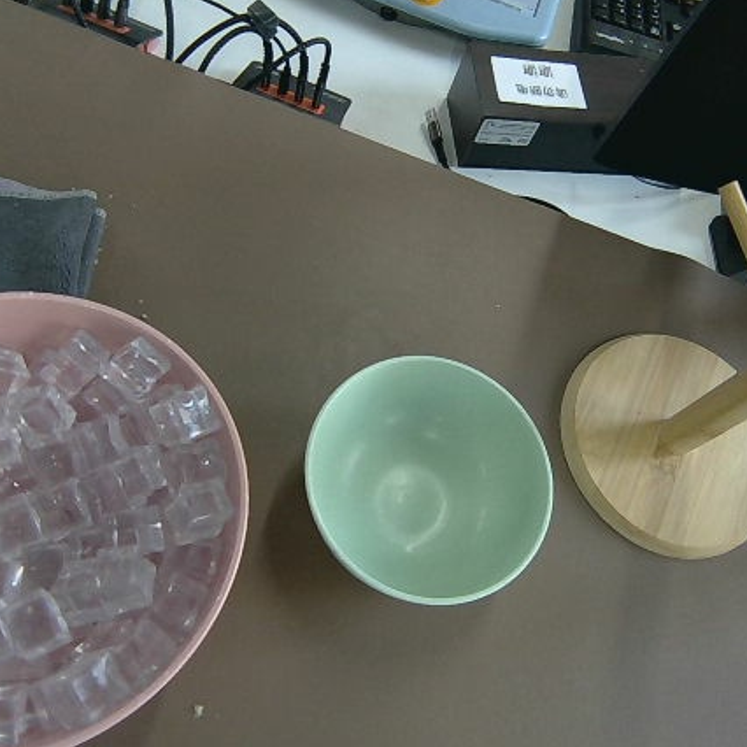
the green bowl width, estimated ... 13.2cm
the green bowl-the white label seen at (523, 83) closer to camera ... the green bowl
